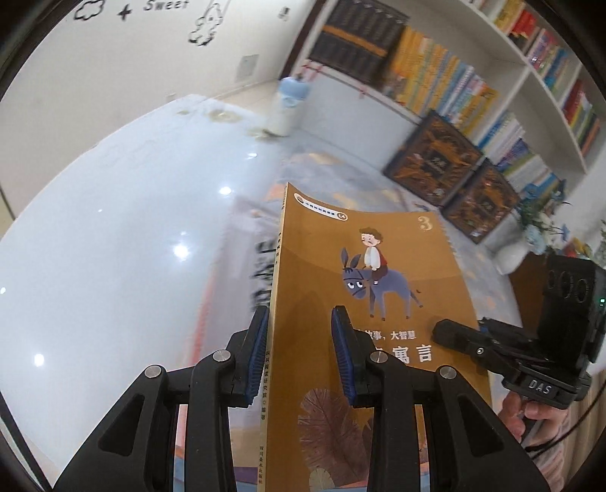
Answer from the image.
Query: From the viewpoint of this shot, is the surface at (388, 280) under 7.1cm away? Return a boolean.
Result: false
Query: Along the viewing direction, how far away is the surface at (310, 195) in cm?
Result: about 36.6cm
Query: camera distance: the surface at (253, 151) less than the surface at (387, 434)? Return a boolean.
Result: false
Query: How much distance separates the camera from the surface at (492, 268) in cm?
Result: about 57.8cm
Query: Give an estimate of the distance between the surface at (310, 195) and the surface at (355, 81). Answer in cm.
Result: about 33.1cm
